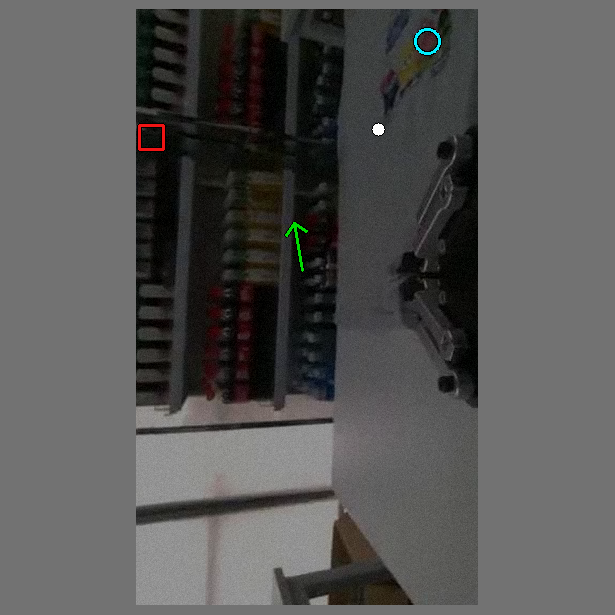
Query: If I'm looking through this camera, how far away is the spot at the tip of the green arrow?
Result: 154 cm
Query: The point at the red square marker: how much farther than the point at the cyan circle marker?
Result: 78 cm
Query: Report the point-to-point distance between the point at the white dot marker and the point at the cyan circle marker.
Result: 11 cm
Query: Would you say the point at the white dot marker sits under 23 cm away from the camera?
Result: nope
